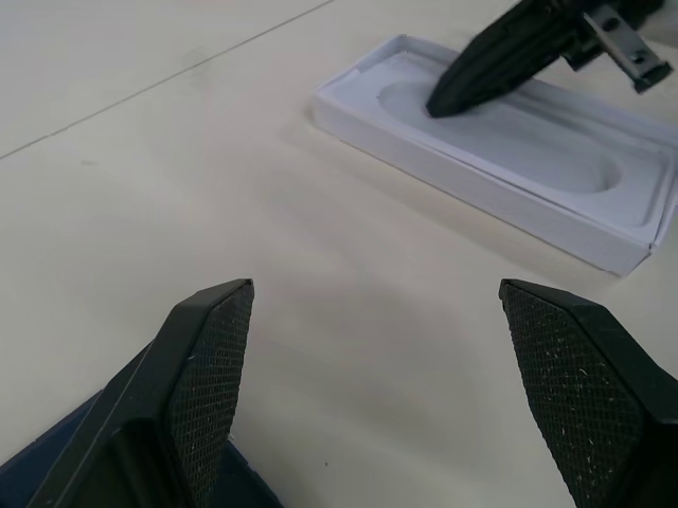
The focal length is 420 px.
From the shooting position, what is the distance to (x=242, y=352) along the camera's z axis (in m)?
0.095

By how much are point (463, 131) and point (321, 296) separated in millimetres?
127

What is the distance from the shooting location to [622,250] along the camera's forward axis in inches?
6.57

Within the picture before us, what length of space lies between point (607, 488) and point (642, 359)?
0.067 ft

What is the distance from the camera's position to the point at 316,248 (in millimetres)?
179

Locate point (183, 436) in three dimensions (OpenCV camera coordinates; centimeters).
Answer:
(-2.3, 2.7, 6.2)

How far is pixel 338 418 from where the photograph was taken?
120 millimetres

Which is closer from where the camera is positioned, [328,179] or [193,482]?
[193,482]

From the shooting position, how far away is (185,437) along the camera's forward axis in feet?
0.204

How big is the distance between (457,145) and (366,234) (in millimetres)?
76

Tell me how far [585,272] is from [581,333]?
0.425 ft

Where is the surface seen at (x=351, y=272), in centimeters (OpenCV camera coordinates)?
(0.5, 0.7, 17.1)

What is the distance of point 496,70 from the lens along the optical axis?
0.209 metres

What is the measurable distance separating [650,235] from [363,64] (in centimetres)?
17.2

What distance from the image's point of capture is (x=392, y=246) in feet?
0.597

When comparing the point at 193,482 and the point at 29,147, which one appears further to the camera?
the point at 29,147

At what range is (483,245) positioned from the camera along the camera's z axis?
7.31 inches

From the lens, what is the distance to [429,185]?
209 mm

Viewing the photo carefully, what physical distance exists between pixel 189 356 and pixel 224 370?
0.016 metres

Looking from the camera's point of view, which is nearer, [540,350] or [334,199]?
[540,350]

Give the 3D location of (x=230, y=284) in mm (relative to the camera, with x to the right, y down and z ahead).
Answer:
(-25, 7, 97)
